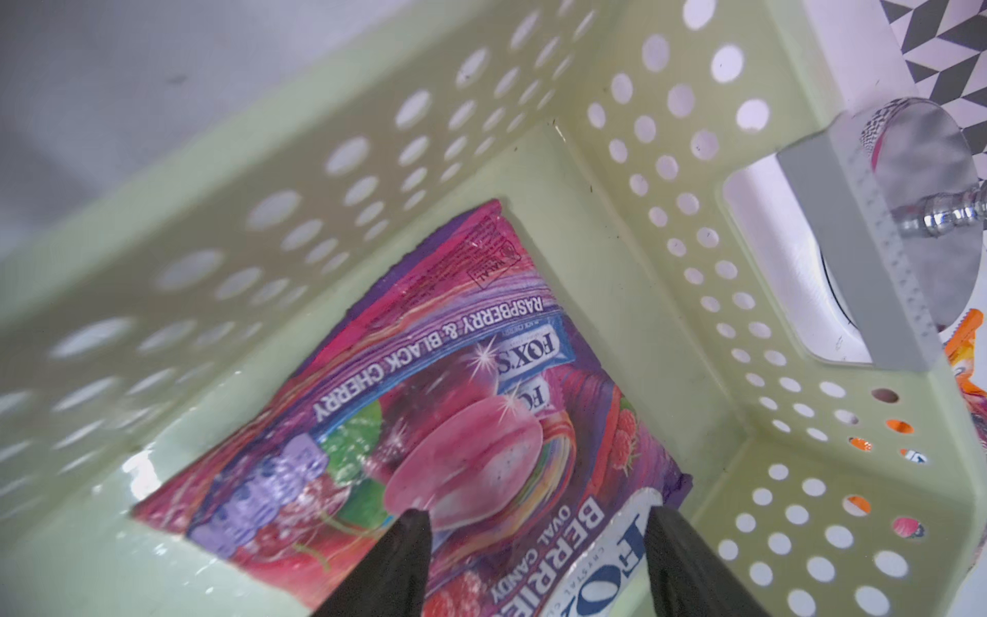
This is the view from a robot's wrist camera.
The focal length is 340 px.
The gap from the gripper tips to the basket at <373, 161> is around 9.5 centimetres.
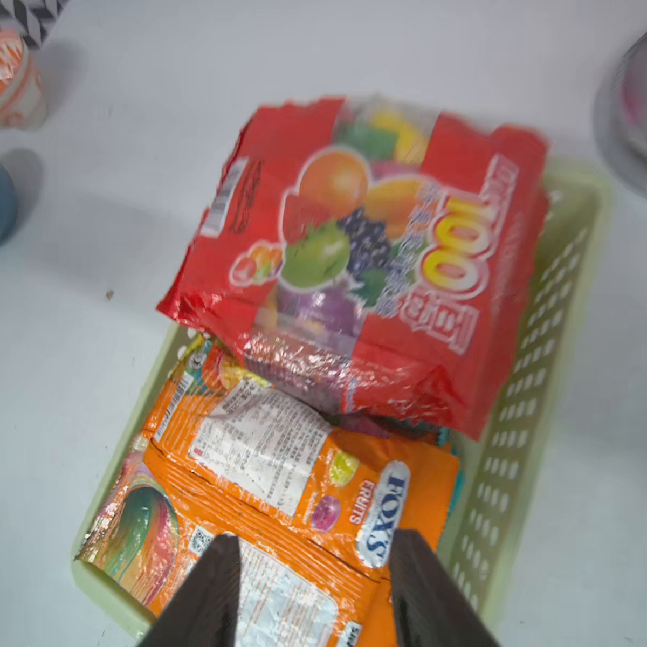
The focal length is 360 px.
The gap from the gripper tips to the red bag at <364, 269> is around 11.4 centimetres.
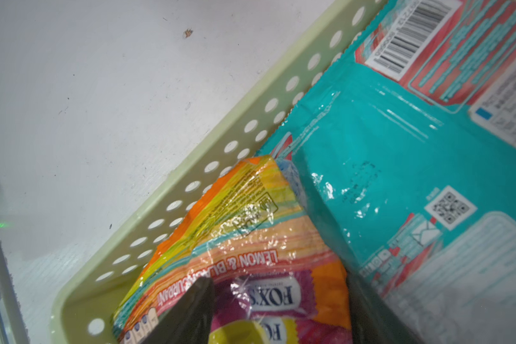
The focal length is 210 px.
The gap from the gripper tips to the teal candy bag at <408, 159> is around 7.9 centimetres.
